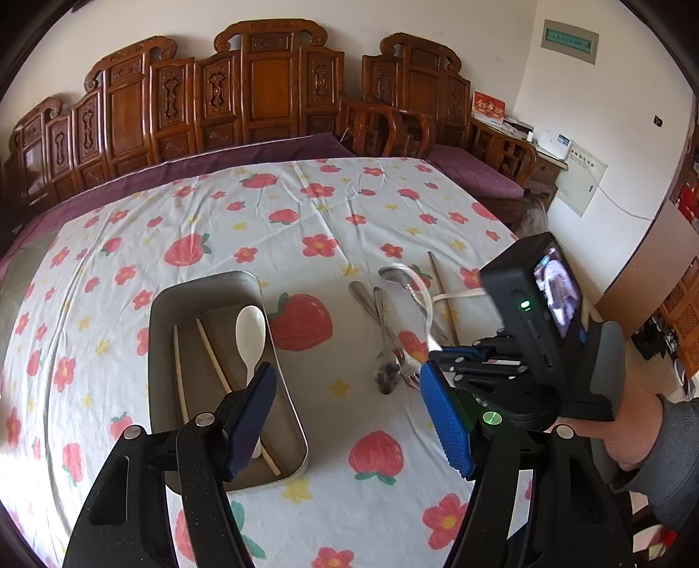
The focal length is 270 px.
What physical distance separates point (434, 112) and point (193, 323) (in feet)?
5.110

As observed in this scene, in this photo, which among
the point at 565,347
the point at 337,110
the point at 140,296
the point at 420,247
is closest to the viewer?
the point at 565,347

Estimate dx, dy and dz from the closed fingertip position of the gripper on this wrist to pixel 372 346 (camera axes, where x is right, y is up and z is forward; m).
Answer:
(0.026, -0.018, 0.159)

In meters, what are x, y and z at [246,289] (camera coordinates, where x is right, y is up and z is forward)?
(-0.112, 0.009, 0.280)

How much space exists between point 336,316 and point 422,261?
6.72 inches

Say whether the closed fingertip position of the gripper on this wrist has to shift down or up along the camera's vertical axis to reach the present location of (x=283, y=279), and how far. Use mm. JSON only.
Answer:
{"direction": "up", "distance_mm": 58}

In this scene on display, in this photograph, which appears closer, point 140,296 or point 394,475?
point 394,475

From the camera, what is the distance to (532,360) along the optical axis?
0.123m

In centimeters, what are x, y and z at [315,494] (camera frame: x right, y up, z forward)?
(-2.8, -16.8, 18.3)

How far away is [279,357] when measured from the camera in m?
0.268

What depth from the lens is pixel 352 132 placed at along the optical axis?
3.256 ft

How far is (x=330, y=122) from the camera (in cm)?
109.4

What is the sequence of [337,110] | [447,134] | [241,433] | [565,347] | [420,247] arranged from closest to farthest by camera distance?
1. [241,433]
2. [565,347]
3. [420,247]
4. [337,110]
5. [447,134]

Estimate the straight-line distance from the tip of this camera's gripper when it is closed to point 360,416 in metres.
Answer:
0.131

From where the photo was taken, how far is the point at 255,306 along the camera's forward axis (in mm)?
299

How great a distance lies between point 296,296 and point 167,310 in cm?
15.6

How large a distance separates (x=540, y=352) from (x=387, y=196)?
472 millimetres

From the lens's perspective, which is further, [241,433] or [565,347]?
[565,347]

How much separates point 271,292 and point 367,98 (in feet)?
4.078

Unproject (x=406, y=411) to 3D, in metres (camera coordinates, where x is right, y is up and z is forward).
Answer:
(0.056, -0.112, 0.244)

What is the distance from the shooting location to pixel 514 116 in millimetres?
1372

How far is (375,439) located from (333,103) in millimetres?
1333

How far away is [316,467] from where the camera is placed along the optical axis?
20.0 centimetres

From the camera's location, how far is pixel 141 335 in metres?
0.255

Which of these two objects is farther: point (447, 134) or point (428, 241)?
point (447, 134)

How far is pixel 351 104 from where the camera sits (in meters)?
0.916

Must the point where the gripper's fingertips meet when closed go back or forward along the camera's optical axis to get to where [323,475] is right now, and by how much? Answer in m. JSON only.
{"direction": "forward", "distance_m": 0.065}
